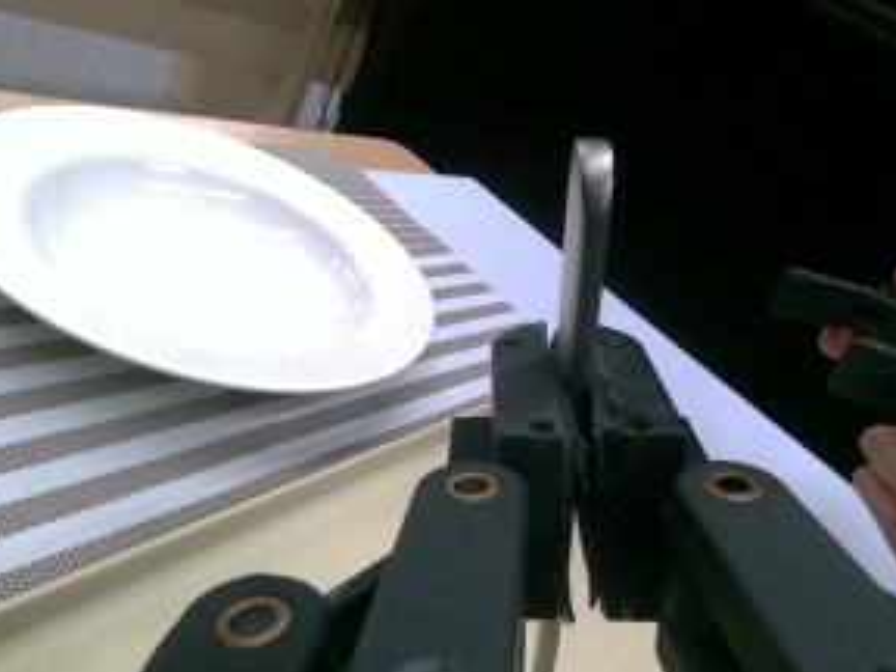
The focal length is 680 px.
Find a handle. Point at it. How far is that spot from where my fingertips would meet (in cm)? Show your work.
Where the fingertips would meet: pixel (552, 411), depth: about 11.2 cm
Handle: pixel (589, 234), depth: about 8.4 cm
Forward = object depth - fingertip depth = 8.4 - 11.2 = -2.8 cm
Right of the fingertips: about 0.2 cm
Down from the fingertips: about -2.4 cm
Straight-line distance = sqrt(forward^2 + right^2 + down^2) = sqrt((-2.8)^2 + 0.2^2 + (-2.4)^2) = 3.7 cm
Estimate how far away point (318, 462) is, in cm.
27.6
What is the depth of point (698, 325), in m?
1.154
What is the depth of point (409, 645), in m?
0.052
